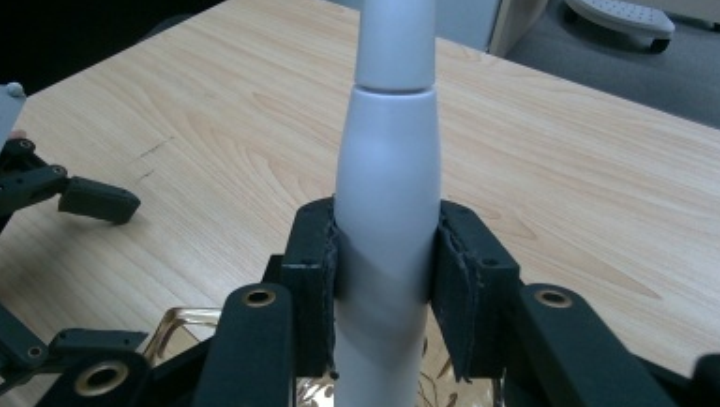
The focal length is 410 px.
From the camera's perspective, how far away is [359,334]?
0.096m

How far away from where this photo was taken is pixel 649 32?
4.642ft

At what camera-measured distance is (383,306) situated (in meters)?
0.092

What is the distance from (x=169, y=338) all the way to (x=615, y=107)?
1.225 feet

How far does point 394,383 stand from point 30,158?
9.58 inches

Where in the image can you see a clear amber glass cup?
(184, 325)

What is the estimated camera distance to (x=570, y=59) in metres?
1.442

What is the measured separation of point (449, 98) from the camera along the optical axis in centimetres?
35.2

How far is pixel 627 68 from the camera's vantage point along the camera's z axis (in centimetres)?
140.7

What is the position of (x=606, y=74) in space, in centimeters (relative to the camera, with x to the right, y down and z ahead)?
(82.6, -43.4, 138.6)

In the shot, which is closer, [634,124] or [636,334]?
[636,334]

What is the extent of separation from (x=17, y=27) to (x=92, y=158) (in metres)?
1.145

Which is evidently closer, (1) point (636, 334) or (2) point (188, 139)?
(1) point (636, 334)

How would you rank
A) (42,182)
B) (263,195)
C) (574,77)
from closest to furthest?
(42,182), (263,195), (574,77)

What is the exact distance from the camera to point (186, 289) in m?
0.237

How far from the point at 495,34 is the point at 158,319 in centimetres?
136.0

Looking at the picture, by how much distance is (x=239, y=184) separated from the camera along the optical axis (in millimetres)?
288

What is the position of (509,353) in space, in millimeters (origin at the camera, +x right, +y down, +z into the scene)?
(27, 27, 75)
